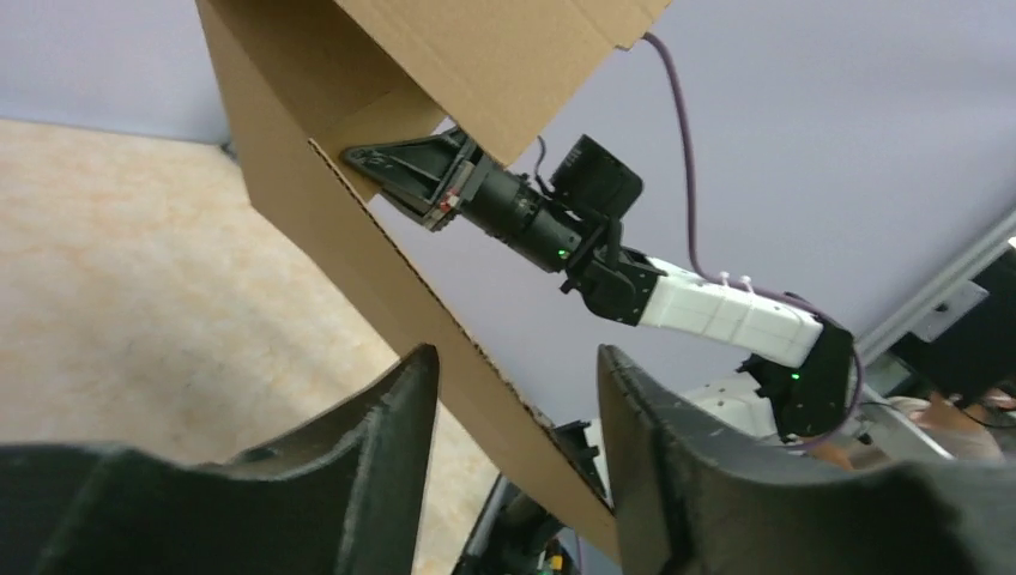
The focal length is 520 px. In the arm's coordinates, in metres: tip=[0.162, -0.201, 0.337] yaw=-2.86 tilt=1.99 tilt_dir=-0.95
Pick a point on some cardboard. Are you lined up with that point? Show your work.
Cardboard: at (502, 60)
Where the gripper would land if it went straight down: below the picture
Gap right in the picture ≈ -0.049 m
Gap up in the picture ≈ -0.001 m
Picture right, in the arm's axes = (cos(yaw), sin(yaw)) = (cos(-2.86), sin(-2.86)) = (-0.961, -0.278)
Picture up, in the arm's axes = (-sin(yaw), cos(yaw)) = (0.278, -0.961)
Move = gap right * picture right + gap up * picture up = -0.049 * (-0.961, -0.278) + (-0.001) * (0.278, -0.961) = (0.047, 0.015) m
Target = tip + move = (0.162, -0.201) + (0.047, 0.015) = (0.209, -0.186) m
Distance to move = sqrt(0.047^2 + 0.015^2) = 0.049 m
Lined up (within 0.02 m)? 0.049 >= 0.02, so no
